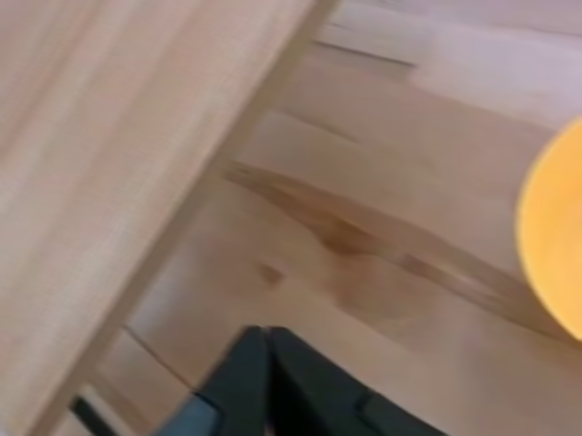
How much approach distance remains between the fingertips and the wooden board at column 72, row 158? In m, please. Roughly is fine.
0.10
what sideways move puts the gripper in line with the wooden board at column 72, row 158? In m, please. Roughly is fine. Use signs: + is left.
0.07
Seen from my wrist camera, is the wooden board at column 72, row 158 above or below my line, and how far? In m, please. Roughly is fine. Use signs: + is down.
-0.03
